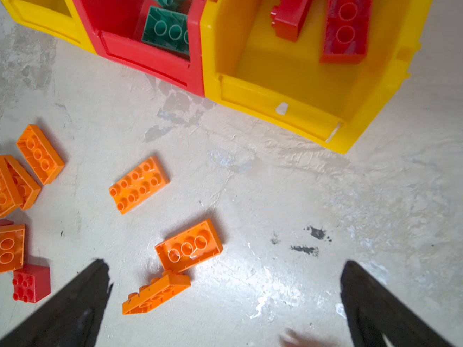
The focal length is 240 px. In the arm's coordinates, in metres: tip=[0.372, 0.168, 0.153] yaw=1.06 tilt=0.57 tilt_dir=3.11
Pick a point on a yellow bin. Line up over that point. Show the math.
Yellow bin: at (265, 76)
Spot straight below the gripper: (263, 207)
Offset right in the image ≈ 0.004 m
Offset up in the image ≈ 0.113 m
Image right, in the arm's axes = (cos(yaw), sin(yaw)) = (cos(1.06), sin(1.06)) = (0.489, 0.872)
Image up, in the arm's axes = (-sin(yaw), cos(yaw)) = (-0.872, 0.489)
Move = offset right × image right + offset up × image up = 0.004 × (0.489, 0.872) + 0.113 × (-0.872, 0.489) = (-0.097, 0.059) m
Target = tip + move = (0.372, 0.168) + (-0.097, 0.059) = (0.275, 0.227) m
Length of the move = √((-0.097)² + 0.059²) = 0.114 m
Lined up before the move (within 0.02 m)? 0.114 ≥ 0.02, so no
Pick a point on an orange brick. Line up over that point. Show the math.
Orange brick: at (145, 180)
Spot straight below the gripper: (263, 207)
Offset right in the image ≈ -0.120 m
Offset up in the image ≈ 0.022 m
Image right, in the arm's axes = (cos(yaw), sin(yaw)) = (cos(1.06), sin(1.06)) = (0.489, 0.872)
Image up, in the arm's axes = (-sin(yaw), cos(yaw)) = (-0.872, 0.489)
Move = offset right × image right + offset up × image up = -0.120 × (0.489, 0.872) + 0.022 × (-0.872, 0.489) = (-0.078, -0.094) m
Target = tip + move = (0.372, 0.168) + (-0.078, -0.094) = (0.294, 0.074) m
Length of the move = √((-0.078)² + (-0.094)²) = 0.122 m
Lined up before the move (within 0.02 m)? 0.122 ≥ 0.02, so no
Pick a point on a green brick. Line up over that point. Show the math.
Green brick: at (166, 34)
Spot straight below the gripper: (263, 207)
Offset right in the image ≈ -0.084 m
Offset up in the image ≈ 0.151 m
Image right, in the arm's axes = (cos(yaw), sin(yaw)) = (cos(1.06), sin(1.06)) = (0.489, 0.872)
Image up, in the arm's axes = (-sin(yaw), cos(yaw)) = (-0.872, 0.489)
Move = offset right × image right + offset up × image up = -0.084 × (0.489, 0.872) + 0.151 × (-0.872, 0.489) = (-0.173, 0.001) m
Target = tip + move = (0.372, 0.168) + (-0.173, 0.001) = (0.199, 0.169) m
Length of the move = √((-0.173)² + 0.001²) = 0.173 m
Lined up before the move (within 0.02 m)? 0.173 ≥ 0.02, so no
